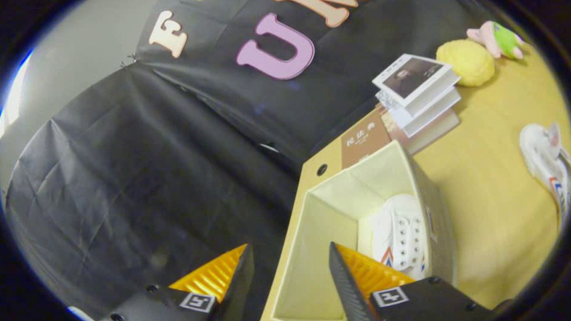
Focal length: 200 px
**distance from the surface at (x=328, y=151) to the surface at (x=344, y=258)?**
about 75.1 centimetres

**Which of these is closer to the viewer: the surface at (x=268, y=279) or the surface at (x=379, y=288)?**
the surface at (x=379, y=288)

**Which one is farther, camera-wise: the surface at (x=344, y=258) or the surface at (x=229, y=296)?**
the surface at (x=344, y=258)

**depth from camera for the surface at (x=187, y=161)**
about 80.8 centimetres

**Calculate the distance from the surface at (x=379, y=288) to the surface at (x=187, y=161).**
about 88.5 centimetres

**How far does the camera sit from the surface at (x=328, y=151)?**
about 83.7 centimetres

